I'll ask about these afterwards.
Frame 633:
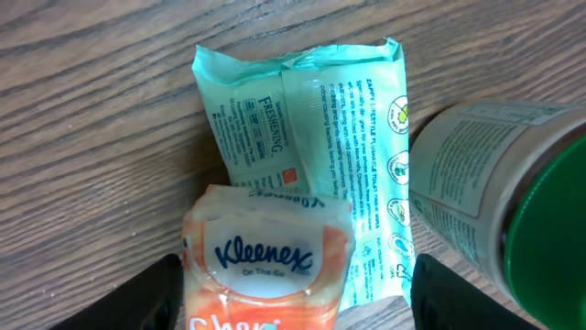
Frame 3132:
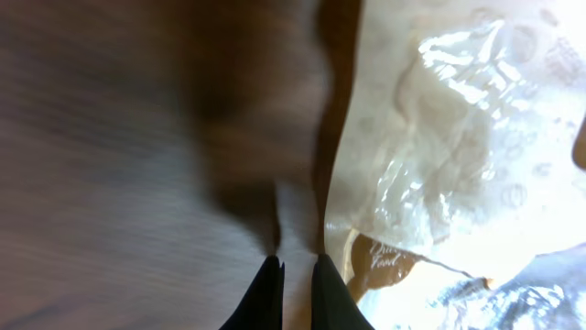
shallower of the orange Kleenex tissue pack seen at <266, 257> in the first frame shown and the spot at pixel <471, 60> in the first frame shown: the orange Kleenex tissue pack seen at <266, 257> in the first frame shown
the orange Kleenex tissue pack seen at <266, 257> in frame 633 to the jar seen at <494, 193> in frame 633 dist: 2.8 in
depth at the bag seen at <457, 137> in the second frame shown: 3.4 in
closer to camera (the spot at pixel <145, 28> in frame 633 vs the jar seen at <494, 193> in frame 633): the jar seen at <494, 193> in frame 633
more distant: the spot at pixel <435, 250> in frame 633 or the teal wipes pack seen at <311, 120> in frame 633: the spot at pixel <435, 250> in frame 633
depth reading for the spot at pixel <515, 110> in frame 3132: 3.3 in
